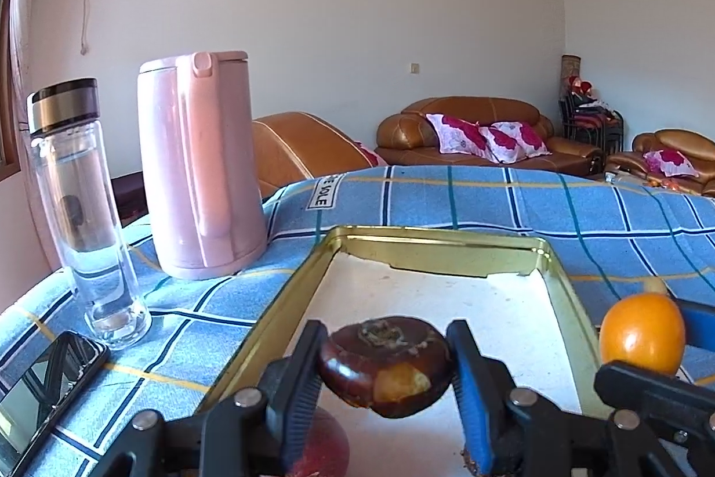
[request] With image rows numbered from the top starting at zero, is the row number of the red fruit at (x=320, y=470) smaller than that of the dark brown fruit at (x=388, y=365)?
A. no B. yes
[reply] A
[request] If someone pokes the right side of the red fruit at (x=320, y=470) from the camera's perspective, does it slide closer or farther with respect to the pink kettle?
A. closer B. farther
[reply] A
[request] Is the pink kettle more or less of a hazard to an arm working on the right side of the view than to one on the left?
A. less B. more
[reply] A
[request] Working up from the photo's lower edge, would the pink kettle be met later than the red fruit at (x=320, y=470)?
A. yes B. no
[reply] A
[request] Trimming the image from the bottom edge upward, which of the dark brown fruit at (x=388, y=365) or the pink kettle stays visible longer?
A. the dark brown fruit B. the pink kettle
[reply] B
